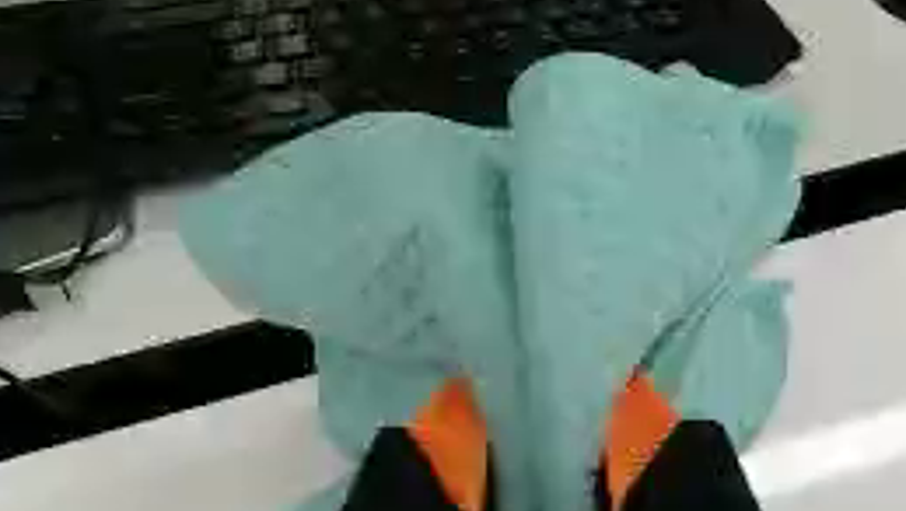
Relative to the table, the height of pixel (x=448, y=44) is 2.9 cm.
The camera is 26.5 cm above the table.
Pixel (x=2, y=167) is 3.4 cm above the table.
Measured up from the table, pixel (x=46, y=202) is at 1.6 cm.
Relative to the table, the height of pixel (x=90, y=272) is 0.0 cm.
